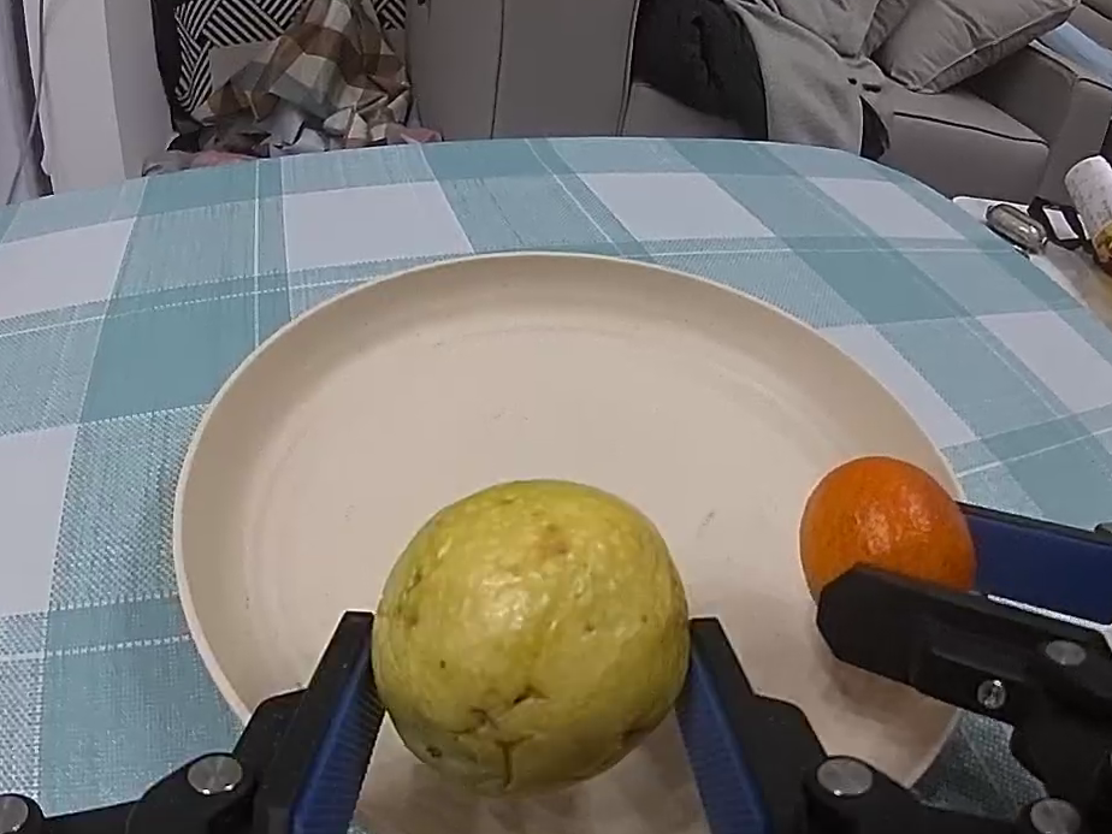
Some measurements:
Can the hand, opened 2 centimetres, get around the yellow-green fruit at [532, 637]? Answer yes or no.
no
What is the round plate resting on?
The plate is on a table covered with a checked cloth.
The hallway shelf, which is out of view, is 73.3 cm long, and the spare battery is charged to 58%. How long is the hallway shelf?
73.3 cm
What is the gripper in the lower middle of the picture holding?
A round yellow-green fruit
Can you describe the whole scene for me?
A black and blue gripper holds a yellow-green fruit over a cream-coloured plate, while another gripper at the right is at a small orange fruit. The plate sits on a table with a blue-green and white checked cloth. Behind it is a grey sofa with cushions and some fabric draped on it.
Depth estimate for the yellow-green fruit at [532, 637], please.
I'd estimate 9.0 centimetres.
